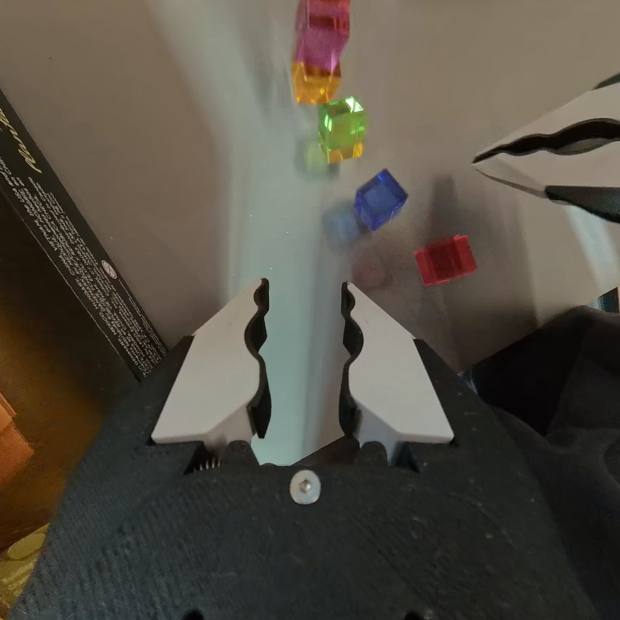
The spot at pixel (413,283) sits 9 in from the camera.
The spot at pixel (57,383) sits 4 in from the camera.
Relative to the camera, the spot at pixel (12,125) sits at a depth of 5 in.
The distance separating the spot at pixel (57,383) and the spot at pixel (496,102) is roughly 14 in.
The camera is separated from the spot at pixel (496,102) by 9 in.
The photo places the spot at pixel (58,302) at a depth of 4 in.
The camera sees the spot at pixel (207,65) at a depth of 6 in.
